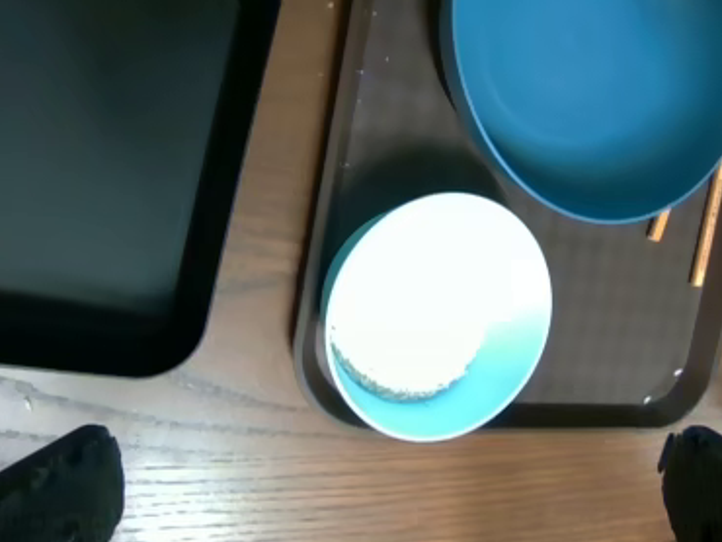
Q1. How far do the arm's fingertips sit from the black tray at (x=20, y=28)? I need it in centimetres. A rough figure will do. Answer in JSON.
A1. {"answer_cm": 25}

